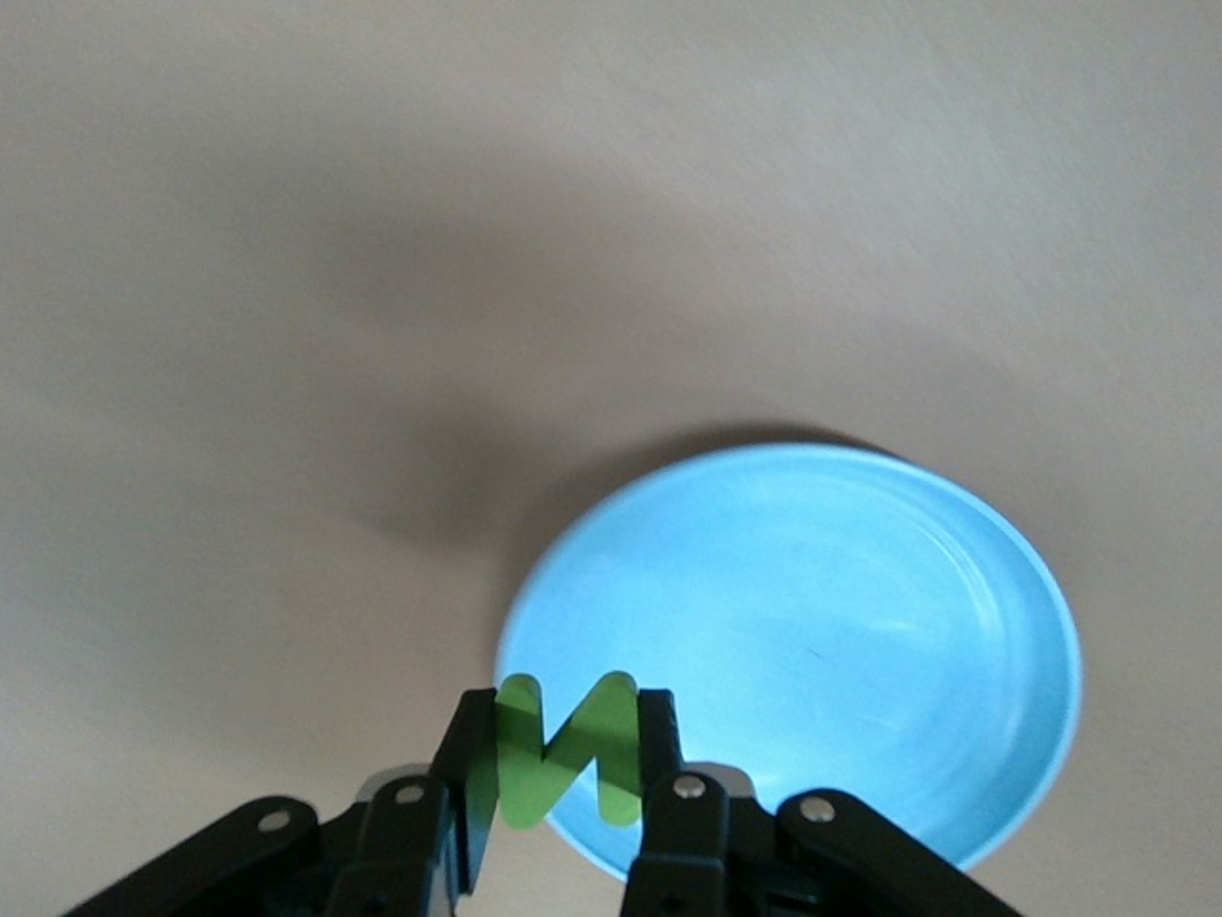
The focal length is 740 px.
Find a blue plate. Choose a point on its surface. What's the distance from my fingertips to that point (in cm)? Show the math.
Where the fingertips would meet: at (566, 730), depth ≈ 16.4 cm
Blue plate: at (854, 631), depth ≈ 26.2 cm
Forward = object depth - fingertip depth = 26.2 - 16.4 = 9.8 cm
Right of the fingertips ≈ 9.6 cm
Down from the fingertips ≈ 0.1 cm
Distance = √(forward² + right² + down²) = √(9.8² + 9.6² + 0.1²) = 13.7 cm
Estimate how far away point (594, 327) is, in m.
0.237
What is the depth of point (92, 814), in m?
0.320
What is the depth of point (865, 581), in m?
0.256
